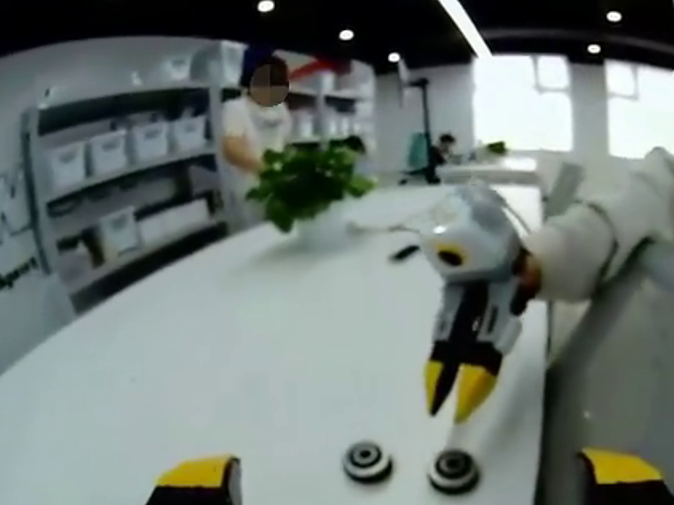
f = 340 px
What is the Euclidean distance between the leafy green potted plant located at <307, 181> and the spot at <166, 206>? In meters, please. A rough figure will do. 2.35 m
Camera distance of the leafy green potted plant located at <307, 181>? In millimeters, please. 891 mm
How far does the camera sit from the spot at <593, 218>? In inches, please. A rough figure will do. 11 in
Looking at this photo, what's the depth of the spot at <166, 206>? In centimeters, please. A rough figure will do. 274 cm
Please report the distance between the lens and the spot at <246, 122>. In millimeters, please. 1551 mm
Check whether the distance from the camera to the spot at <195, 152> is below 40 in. no
